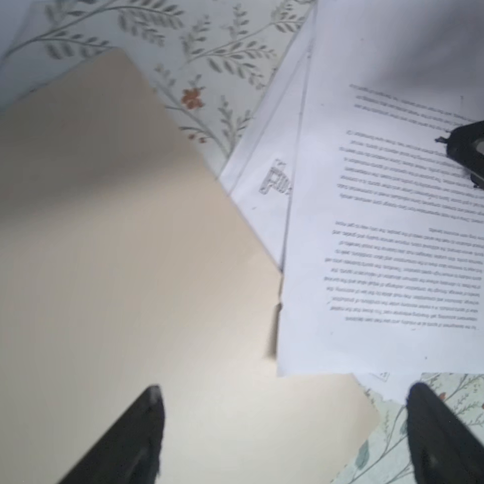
- So how far away from us is the tan folder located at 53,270 in this picture?
Options: 0.524 m | 0.868 m | 0.191 m | 0.316 m
- 0.191 m
- how far is the sheet located at 402,241 away from the gripper tips
Options: 0.091 m | 0.194 m
- 0.194 m
- How far is the tan folder displaced sideways from the gripper fingers?
Options: right by 0.130 m | left by 0.130 m
- left by 0.130 m
